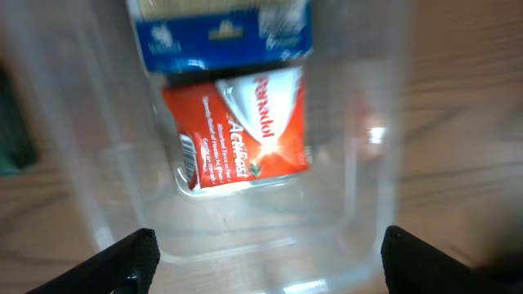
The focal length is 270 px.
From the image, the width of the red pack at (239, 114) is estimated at 7.9 centimeters.
